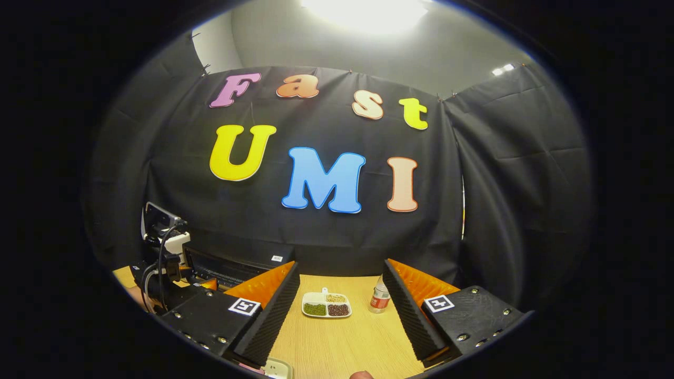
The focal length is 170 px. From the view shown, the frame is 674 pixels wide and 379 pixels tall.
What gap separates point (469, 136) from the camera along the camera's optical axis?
0.714m

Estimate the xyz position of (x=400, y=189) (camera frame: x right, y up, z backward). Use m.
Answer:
(0.292, 0.020, -0.748)

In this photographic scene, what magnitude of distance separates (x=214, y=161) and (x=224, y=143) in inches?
4.06

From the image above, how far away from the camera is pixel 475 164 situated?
68.9 centimetres

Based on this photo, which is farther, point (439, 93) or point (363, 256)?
point (439, 93)

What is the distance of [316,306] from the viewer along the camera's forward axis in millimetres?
406

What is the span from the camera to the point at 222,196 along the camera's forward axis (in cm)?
61.7

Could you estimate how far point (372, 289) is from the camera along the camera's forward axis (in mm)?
554

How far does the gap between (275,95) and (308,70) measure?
1.021ft

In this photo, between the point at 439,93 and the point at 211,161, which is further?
the point at 439,93

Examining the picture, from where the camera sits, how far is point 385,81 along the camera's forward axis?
0.832 meters

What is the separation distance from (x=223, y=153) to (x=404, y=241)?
3.171 feet

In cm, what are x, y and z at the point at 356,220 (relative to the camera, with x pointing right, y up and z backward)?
(7.5, -12.7, -69.6)

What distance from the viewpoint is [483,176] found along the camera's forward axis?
637mm

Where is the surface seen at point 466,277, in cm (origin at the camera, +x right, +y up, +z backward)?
(71.0, -52.8, -61.3)

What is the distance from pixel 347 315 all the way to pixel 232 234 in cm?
57.8

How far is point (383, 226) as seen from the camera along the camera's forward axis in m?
0.713

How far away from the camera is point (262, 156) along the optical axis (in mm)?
659

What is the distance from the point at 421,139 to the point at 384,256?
715 mm

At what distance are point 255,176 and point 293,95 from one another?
1.680 feet
